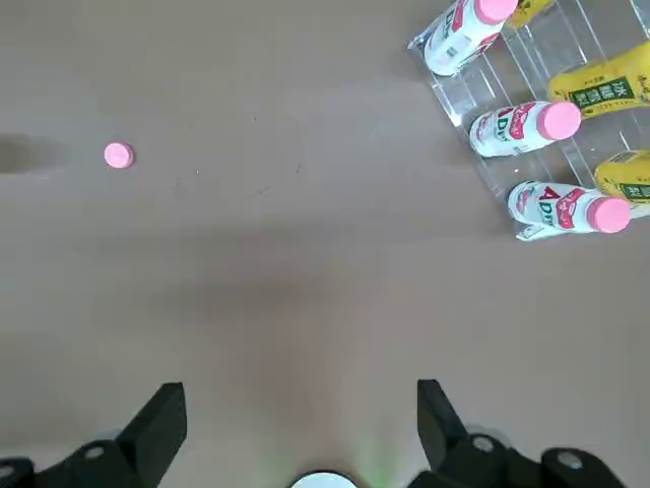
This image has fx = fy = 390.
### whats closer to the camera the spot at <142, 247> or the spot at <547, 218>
The spot at <547, 218>.

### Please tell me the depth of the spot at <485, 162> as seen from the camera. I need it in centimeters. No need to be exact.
62 centimetres.

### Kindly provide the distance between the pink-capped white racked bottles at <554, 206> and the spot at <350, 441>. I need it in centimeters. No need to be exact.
53 centimetres.

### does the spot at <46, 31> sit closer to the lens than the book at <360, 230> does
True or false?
I can't find the book in this picture.

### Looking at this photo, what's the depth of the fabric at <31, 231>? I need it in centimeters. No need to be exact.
I don't see any fabric in this image.

